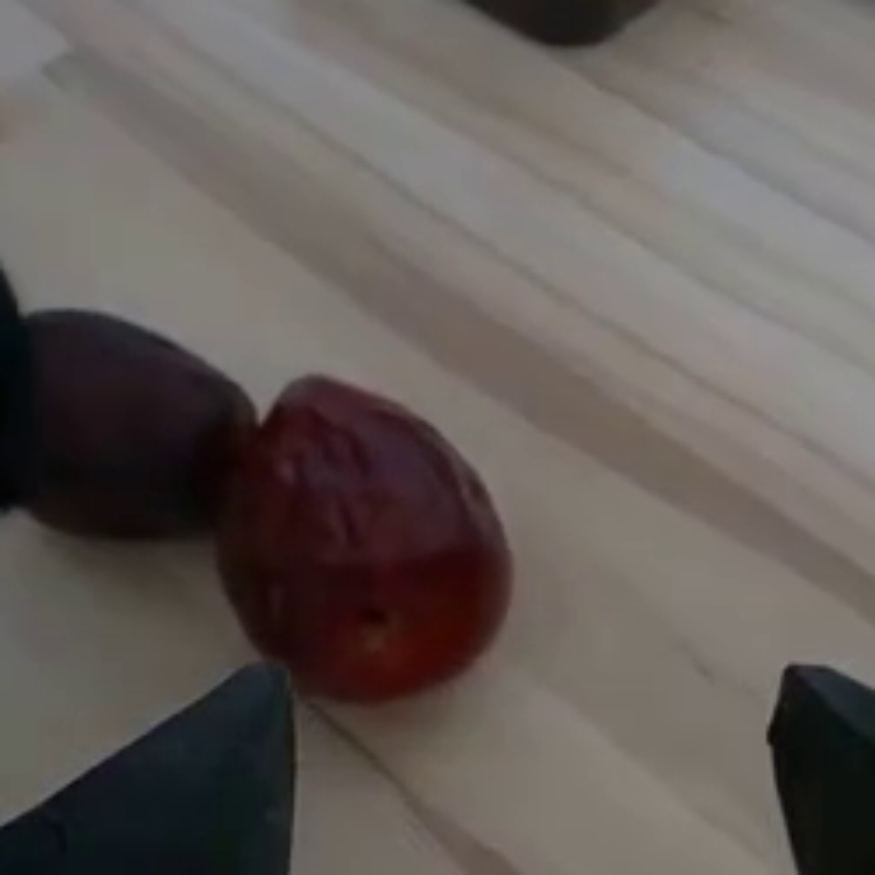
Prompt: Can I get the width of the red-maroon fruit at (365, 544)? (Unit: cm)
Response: 8 cm

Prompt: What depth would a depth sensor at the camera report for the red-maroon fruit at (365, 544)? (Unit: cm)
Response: 27 cm

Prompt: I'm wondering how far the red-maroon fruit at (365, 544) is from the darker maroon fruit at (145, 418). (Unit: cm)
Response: 8 cm

